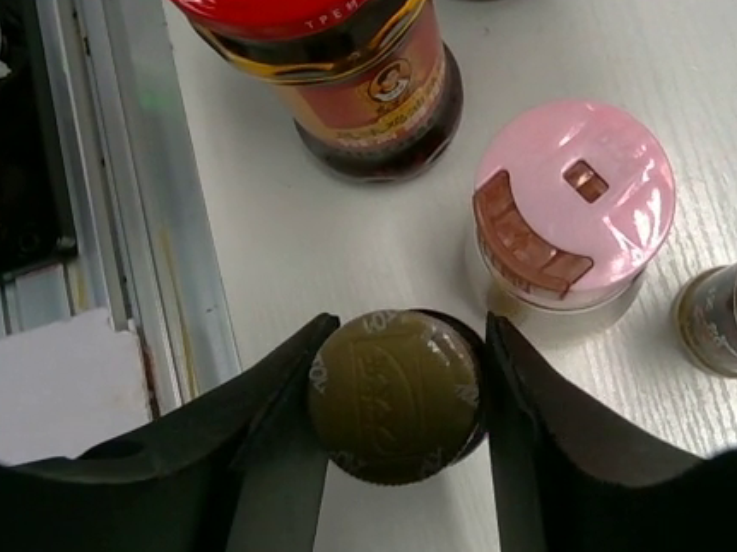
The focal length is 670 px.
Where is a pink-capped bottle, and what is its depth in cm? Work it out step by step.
Location: (573, 187)
Edges: (477, 171), (649, 263)
Span in the image = √((649 - 477)² + (263 - 171)²) = 195 px
Real span ≈ 4.4 cm
Distance = focal length · real span / span in the image = 670 · 4.4 / 195 = 15.1 cm
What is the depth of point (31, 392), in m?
0.271
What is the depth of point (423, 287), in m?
0.263
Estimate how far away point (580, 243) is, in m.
0.151
